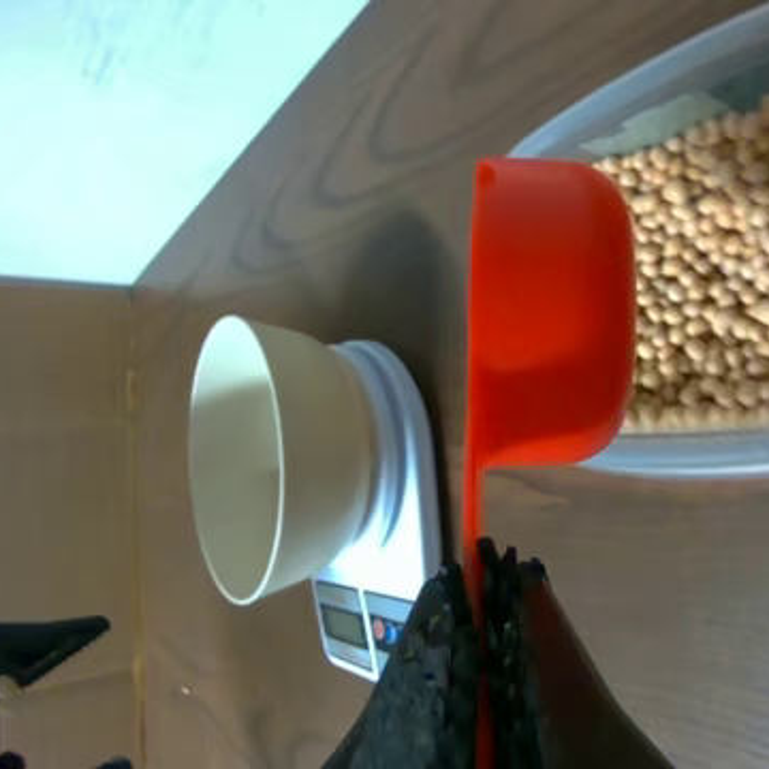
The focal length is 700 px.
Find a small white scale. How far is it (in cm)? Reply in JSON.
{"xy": [370, 584], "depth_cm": 44.2}
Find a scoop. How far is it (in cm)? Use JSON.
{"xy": [550, 263], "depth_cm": 10.1}
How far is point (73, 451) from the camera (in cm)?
105.9
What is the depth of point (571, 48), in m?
0.328
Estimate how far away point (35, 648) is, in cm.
44.6
